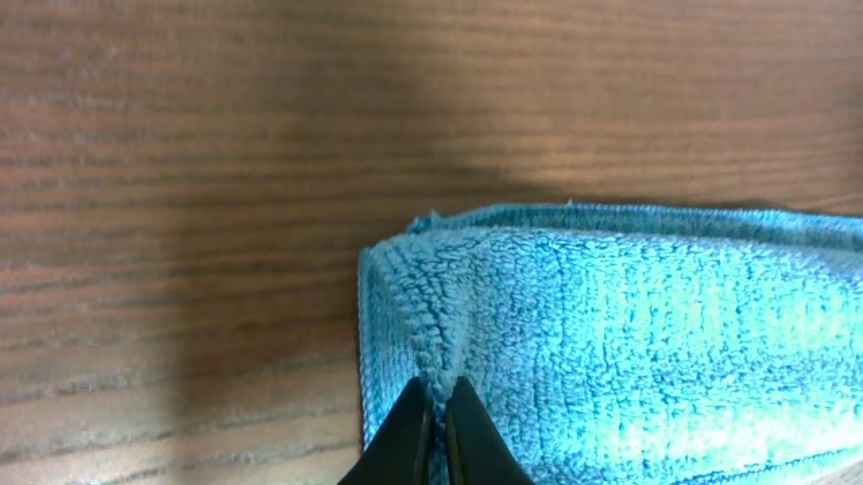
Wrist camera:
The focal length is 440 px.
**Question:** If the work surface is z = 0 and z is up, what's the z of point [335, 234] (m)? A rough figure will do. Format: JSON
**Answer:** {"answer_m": 0.00}

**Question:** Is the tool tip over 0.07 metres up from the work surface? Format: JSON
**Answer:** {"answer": false}

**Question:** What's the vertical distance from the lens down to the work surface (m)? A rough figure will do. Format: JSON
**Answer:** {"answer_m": 0.12}

